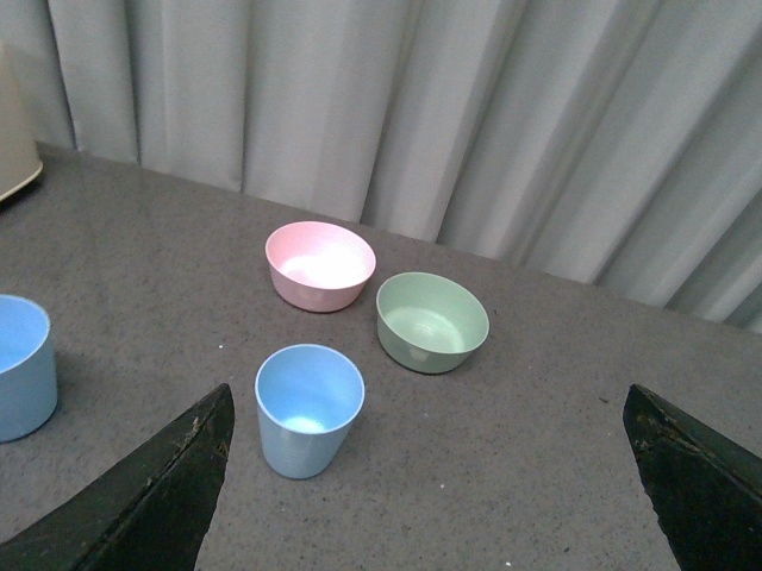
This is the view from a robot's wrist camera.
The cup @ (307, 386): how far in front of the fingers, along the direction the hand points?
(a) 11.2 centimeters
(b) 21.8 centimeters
(b)
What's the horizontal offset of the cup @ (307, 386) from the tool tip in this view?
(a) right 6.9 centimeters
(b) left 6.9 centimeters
(b)
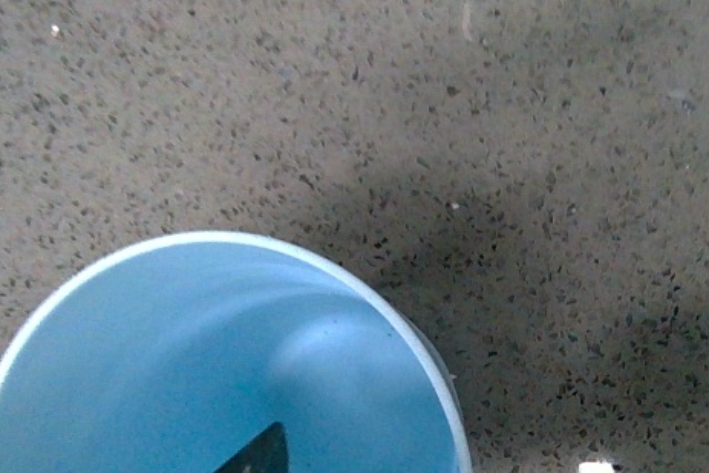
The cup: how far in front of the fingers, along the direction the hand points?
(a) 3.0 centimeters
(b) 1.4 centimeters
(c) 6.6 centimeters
(a)
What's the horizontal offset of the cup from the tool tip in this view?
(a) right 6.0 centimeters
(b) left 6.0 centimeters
(b)
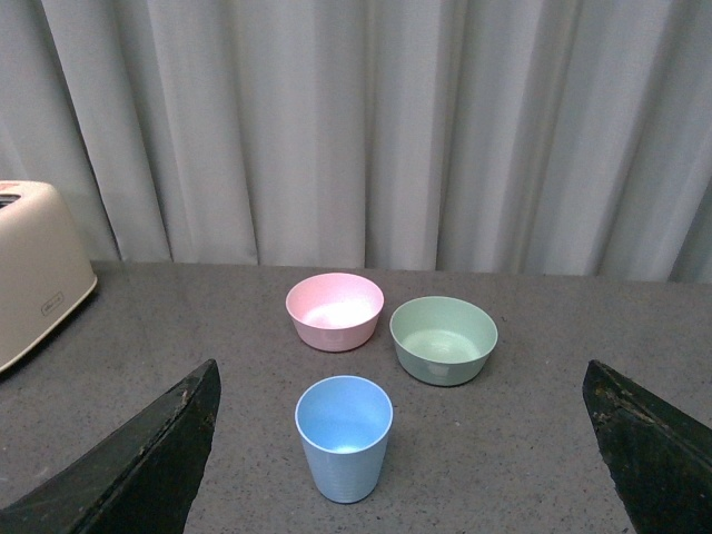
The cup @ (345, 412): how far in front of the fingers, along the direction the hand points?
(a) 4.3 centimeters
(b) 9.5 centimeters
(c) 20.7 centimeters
(c)
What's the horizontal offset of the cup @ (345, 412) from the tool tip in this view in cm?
left 1.9 centimeters
